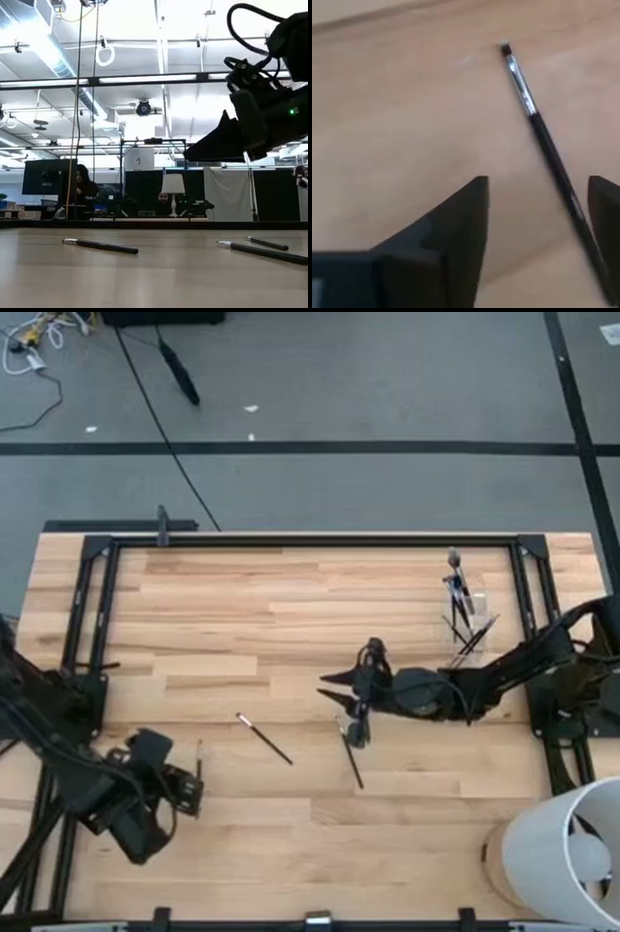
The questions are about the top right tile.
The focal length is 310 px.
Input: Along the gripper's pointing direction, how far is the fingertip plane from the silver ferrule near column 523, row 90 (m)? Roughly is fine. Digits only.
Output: 0.06
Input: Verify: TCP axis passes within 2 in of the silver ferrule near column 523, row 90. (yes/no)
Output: Yes.
